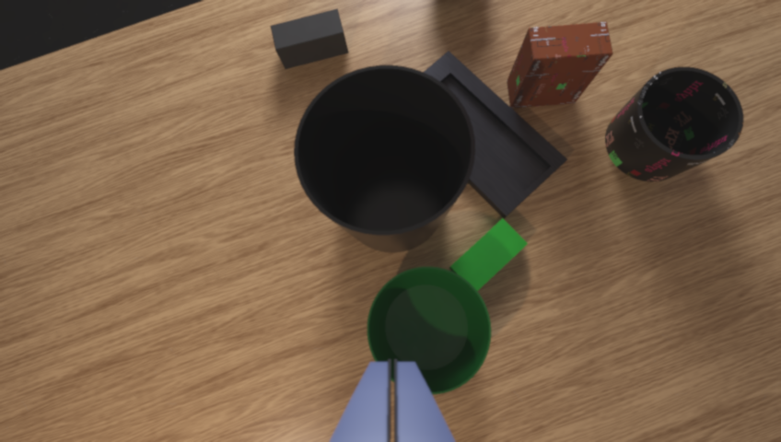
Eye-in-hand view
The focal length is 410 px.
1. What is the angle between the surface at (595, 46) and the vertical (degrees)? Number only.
90
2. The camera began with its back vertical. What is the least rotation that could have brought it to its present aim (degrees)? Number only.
77
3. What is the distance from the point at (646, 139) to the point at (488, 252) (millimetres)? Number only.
171
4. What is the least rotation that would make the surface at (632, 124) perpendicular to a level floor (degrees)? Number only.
1
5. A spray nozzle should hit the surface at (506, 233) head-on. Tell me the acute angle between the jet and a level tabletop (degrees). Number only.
90
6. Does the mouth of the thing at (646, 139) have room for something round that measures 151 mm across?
No.
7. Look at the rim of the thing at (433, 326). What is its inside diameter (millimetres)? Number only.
100
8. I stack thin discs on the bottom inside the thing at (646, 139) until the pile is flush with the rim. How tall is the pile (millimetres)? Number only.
65
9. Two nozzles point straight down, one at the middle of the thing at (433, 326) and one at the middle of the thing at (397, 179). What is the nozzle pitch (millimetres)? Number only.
130
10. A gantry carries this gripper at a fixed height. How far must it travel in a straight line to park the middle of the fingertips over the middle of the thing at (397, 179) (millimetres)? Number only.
130
